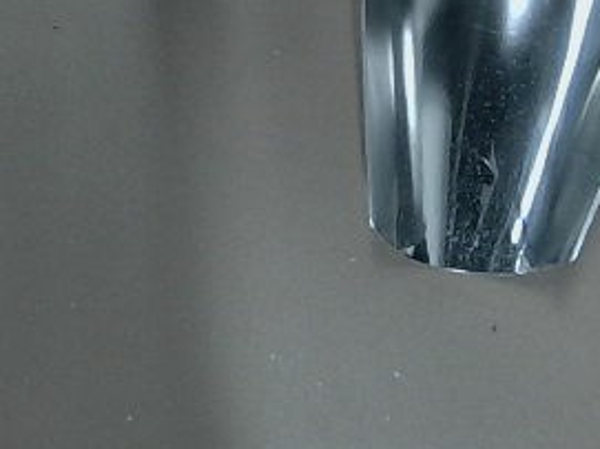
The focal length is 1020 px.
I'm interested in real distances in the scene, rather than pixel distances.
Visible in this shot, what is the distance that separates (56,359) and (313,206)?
0.342ft

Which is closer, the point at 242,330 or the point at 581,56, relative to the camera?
the point at 581,56

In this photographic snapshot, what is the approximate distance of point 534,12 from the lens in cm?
32.2

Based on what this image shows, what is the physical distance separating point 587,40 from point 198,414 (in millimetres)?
184

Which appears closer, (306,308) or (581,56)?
(581,56)

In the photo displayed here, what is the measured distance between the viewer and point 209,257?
1.190ft

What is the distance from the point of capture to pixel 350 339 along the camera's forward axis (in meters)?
0.363

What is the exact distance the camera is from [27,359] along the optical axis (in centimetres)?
36.7

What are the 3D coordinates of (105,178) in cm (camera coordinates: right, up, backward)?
(-6.8, 1.7, -36.2)

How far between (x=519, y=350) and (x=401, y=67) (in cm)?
10.9

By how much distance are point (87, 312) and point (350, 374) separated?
0.310 ft

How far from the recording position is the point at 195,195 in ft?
1.185

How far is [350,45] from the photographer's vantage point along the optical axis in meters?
0.357

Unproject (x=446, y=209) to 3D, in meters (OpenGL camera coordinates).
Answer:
(0.049, 0.005, -0.344)

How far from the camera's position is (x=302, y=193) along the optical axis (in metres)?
0.360

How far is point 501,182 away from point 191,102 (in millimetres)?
111

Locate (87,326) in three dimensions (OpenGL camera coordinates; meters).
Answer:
(-0.074, -0.035, -0.365)

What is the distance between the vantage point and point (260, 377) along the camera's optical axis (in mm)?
365

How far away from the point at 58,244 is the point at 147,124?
5.2cm

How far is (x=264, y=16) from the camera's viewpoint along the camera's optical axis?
1.169 feet
